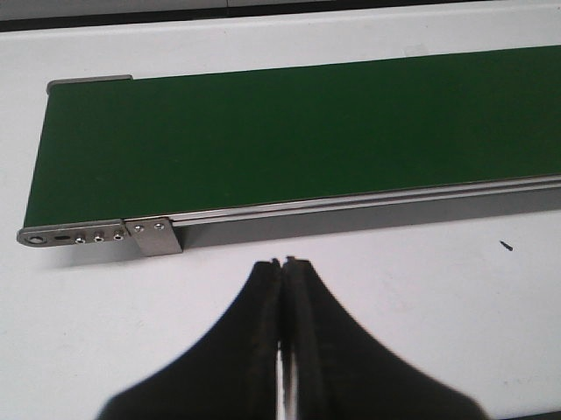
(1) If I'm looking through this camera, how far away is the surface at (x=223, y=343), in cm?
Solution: 7.5 cm.
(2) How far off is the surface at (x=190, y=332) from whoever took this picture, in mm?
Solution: 363 mm.
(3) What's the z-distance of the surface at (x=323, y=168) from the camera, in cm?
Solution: 36.4 cm.
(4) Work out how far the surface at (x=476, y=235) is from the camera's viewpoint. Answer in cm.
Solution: 41.2 cm.
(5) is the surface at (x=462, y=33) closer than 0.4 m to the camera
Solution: No.
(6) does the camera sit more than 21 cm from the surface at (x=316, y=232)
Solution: Yes.
